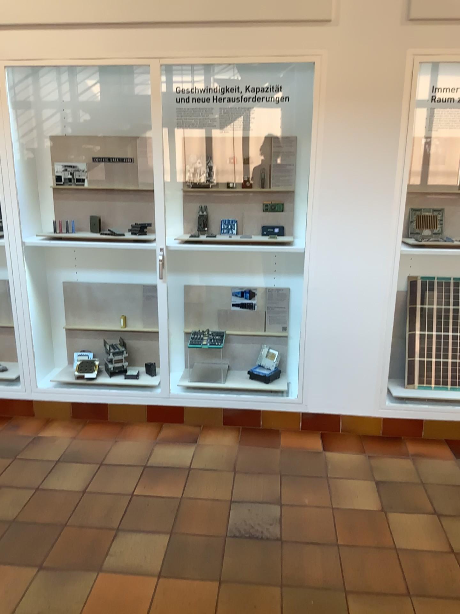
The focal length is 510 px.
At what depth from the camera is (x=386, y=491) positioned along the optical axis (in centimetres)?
261

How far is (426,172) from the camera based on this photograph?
3.09 metres

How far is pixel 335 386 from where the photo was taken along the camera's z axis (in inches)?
123

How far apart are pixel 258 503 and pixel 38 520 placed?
3.41 ft

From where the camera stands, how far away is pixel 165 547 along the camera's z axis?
221cm

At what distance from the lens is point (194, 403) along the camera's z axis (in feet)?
10.6

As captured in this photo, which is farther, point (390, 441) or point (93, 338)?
point (93, 338)

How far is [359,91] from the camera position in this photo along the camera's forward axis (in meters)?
2.67

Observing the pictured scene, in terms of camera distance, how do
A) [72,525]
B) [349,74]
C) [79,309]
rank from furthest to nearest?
[79,309]
[349,74]
[72,525]

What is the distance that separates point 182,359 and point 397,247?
1.57 meters

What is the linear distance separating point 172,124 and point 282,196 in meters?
0.82

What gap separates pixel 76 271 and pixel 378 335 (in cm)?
201

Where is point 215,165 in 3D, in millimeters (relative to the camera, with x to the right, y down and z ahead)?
(-84, -843, 3195)

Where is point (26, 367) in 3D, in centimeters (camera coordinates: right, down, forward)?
(-132, 43, 332)

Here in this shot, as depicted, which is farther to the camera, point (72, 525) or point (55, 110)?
point (55, 110)

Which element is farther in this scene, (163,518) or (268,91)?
(268,91)

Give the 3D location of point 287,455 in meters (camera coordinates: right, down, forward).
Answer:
(0.33, 0.89, 2.92)

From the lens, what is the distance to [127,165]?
3.23 m

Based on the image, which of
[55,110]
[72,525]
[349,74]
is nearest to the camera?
[72,525]

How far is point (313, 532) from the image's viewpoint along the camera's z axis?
90.7 inches

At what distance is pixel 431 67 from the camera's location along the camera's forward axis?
9.91ft

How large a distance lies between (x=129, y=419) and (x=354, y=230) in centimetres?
182

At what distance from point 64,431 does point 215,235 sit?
153 centimetres
